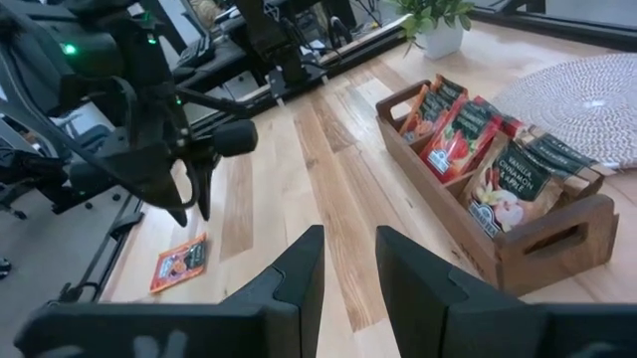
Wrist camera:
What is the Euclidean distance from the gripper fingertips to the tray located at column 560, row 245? Approximately 17.2 centimeters.
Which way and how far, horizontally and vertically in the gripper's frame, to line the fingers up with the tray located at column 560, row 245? 14.2 centimeters to the right, 5.4 centimeters down.
